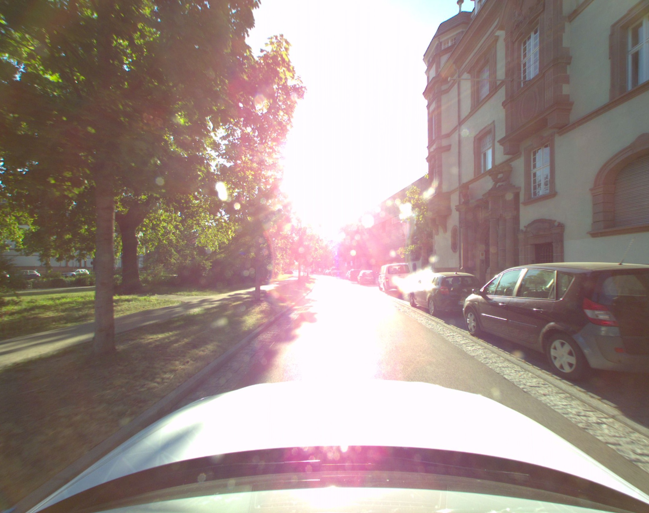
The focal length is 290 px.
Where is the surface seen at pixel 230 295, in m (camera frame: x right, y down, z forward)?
(-4.95, 2.06, 15.56)

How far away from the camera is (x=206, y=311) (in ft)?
31.2

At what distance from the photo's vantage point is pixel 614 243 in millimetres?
9175

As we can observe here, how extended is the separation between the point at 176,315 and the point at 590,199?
1440 cm

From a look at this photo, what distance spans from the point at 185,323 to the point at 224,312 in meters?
2.01

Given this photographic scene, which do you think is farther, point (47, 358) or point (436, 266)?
point (436, 266)

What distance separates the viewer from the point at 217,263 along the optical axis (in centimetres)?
2232

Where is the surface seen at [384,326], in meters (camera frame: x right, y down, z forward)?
(1.57, 1.81, 7.48)

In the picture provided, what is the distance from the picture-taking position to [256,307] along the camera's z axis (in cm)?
1055

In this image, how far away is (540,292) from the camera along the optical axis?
4888mm

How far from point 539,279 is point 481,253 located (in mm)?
12892

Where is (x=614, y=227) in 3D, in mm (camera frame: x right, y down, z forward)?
(9351, -904, 9035)

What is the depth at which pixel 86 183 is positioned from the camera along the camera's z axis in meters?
4.84

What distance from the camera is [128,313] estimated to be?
952cm

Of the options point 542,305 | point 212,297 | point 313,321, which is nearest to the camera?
point 542,305

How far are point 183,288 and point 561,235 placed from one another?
63.0ft

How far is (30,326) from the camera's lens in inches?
277

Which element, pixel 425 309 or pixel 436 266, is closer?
pixel 425 309

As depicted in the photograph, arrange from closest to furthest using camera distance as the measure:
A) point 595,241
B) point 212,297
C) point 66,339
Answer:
point 66,339
point 595,241
point 212,297

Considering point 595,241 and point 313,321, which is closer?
point 313,321

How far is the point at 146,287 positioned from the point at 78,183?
12978 millimetres

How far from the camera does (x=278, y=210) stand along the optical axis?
13.2 metres

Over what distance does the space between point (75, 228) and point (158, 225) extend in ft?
35.2
